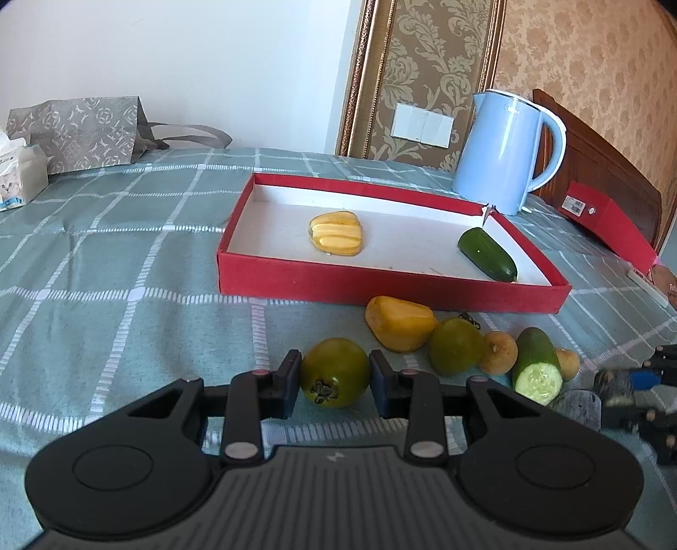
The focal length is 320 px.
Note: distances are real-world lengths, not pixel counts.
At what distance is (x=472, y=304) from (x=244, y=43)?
29.70 inches

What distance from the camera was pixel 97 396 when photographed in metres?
0.121

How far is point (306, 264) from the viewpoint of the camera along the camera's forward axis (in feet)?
0.652

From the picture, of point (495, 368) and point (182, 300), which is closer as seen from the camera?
point (495, 368)

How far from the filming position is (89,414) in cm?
11.1

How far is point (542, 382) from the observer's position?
0.154 meters

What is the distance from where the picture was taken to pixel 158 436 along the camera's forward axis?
0.191ft

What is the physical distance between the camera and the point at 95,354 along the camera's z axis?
0.466 ft

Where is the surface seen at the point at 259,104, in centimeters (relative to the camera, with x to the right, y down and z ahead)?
(-18.5, -43.7, 67.8)

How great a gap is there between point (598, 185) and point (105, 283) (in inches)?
60.36

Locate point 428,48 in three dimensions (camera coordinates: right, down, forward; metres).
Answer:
(0.233, -0.577, 0.601)

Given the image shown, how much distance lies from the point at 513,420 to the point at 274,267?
0.163 meters

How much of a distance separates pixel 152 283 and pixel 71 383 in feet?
0.325

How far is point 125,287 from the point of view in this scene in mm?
194

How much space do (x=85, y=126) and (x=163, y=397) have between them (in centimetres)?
52.8

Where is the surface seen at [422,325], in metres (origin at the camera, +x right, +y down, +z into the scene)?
(0.054, 0.027, 0.188)

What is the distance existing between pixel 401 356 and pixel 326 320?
5.4 cm

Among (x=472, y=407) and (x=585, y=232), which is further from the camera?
(x=585, y=232)

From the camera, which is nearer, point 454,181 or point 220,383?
point 220,383

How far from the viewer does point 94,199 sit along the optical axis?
0.305 metres

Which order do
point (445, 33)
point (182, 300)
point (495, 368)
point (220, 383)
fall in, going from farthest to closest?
point (445, 33) → point (182, 300) → point (495, 368) → point (220, 383)

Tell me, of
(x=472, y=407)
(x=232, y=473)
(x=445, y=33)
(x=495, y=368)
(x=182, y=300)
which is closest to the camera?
(x=232, y=473)

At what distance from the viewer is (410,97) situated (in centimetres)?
67.1
